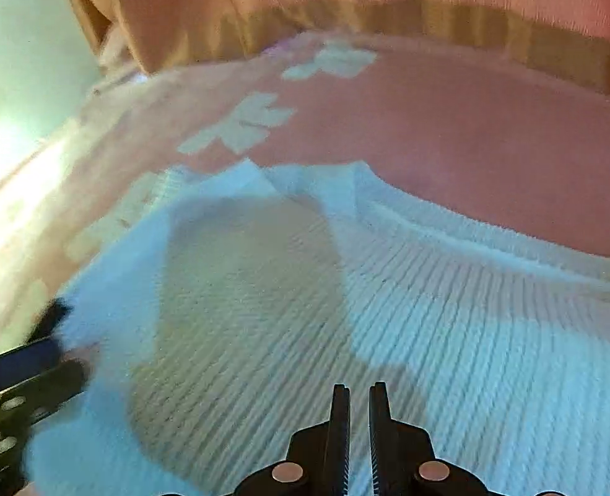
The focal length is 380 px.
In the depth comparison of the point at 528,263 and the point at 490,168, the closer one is the point at 528,263.
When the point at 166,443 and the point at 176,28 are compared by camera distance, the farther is the point at 176,28.
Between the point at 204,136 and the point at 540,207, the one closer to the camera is the point at 540,207.
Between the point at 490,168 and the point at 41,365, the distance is 0.320 m.
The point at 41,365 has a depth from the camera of 0.160 m.
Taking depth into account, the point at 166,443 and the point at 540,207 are 0.269 m apart.
